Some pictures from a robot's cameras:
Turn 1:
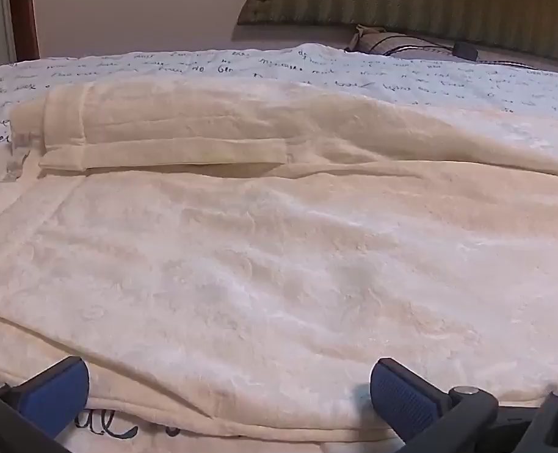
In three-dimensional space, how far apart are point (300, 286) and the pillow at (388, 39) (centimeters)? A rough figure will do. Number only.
123
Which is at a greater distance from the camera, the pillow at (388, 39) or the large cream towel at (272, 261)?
pillow
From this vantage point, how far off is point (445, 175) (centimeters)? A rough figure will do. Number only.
30
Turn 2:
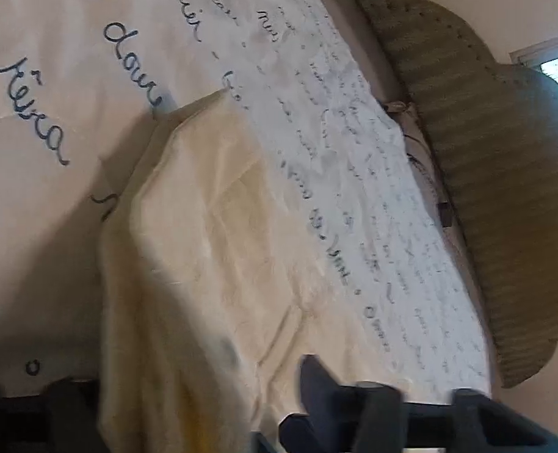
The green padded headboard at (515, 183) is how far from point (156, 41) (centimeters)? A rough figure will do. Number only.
164
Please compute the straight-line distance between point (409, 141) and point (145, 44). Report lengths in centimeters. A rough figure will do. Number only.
116
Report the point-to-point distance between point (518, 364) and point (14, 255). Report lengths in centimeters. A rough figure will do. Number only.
257
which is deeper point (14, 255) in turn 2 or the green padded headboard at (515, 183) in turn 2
green padded headboard at (515, 183) in turn 2
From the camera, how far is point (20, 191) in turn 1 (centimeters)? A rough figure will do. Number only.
28
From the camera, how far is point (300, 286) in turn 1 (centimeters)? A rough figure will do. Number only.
21
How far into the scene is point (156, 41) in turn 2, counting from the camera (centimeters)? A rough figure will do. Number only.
21
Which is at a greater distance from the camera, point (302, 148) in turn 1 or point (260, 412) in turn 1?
point (302, 148) in turn 1
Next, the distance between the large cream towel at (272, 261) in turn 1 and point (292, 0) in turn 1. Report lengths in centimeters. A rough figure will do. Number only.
138
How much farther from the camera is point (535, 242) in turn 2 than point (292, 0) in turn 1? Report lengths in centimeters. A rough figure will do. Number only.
31
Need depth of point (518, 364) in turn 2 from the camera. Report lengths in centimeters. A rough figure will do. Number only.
216
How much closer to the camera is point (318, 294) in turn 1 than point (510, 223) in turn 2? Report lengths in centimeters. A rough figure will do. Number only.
145
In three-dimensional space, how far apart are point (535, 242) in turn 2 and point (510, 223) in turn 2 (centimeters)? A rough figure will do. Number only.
16
